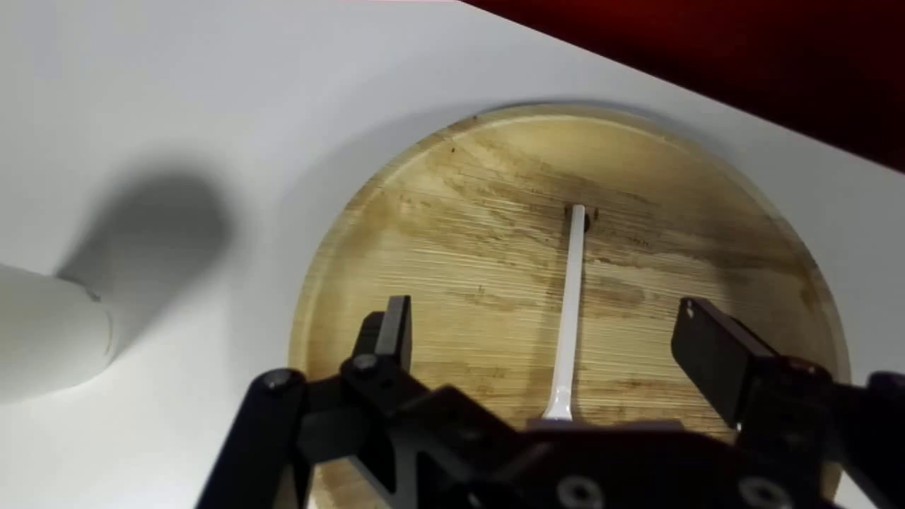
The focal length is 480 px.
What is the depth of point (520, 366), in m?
0.250
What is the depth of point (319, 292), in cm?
24.0
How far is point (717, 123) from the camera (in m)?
0.274
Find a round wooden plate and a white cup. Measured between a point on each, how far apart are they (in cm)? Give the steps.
Round wooden plate: at (459, 247), depth: about 26.0 cm
White cup: at (49, 331), depth: about 20.7 cm
Gap across the image: about 18.1 cm
Depth gap = 26.0 - 20.7 = 5.3 cm
Distance = sqrt(gap across the image^2 + depth gap^2) = sqrt(18.1^2 + 5.3^2) = 18.9 cm
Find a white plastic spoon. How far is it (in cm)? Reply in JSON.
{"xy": [571, 304], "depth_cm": 25.5}
